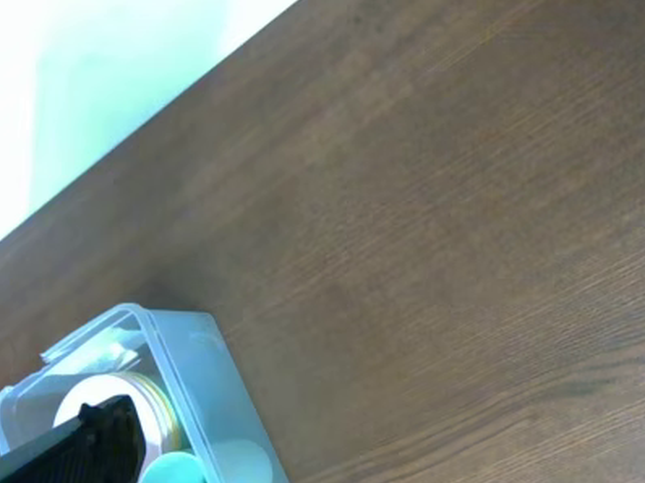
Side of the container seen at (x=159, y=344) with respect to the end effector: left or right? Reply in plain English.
The lateral correction needed for the container is to the left.

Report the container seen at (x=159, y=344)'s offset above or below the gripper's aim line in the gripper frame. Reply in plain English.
In the gripper frame, the vertical correction needed to align with the container seen at (x=159, y=344) is 17.2 cm down.

